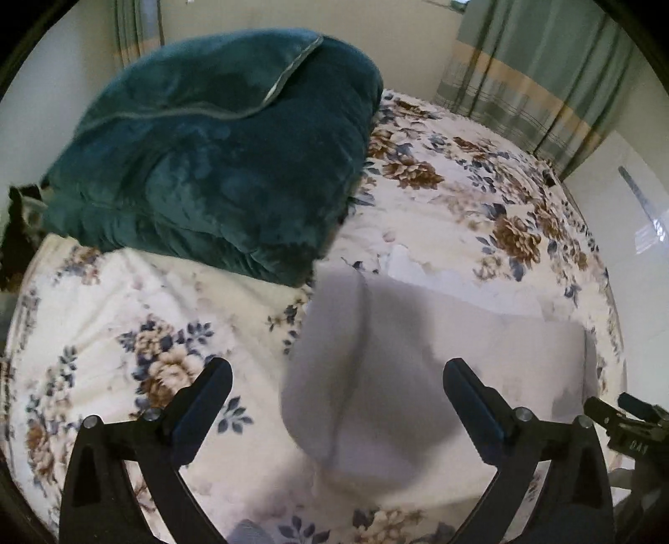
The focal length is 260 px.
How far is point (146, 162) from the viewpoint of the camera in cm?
26.6

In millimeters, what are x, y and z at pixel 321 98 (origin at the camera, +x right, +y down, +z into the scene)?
(-23, -322, 366)

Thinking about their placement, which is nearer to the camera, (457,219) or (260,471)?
(260,471)

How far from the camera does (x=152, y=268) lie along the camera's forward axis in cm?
33.6

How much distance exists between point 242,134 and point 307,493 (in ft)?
1.544

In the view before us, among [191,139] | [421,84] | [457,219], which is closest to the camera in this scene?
[191,139]

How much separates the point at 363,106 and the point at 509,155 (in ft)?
1.963

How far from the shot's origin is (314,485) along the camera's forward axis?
23.5 centimetres

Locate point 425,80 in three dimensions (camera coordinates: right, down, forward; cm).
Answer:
(43.9, -97.6, 89.3)

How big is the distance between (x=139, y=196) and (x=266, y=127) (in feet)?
0.686

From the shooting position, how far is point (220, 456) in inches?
9.27

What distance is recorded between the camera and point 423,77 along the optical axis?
88.7 centimetres

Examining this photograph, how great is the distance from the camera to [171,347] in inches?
11.35

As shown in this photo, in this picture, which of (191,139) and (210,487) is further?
(191,139)

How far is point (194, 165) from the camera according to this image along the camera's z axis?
26.8 centimetres

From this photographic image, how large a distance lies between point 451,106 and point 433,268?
36.54 inches

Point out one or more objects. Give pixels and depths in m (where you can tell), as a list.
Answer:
- pale grey small garment (439, 356)
- bulky dark teal blanket (218, 147): 0.281 m
- floral bedspread (126, 335): 0.282 m

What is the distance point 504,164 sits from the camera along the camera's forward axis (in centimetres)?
61.1
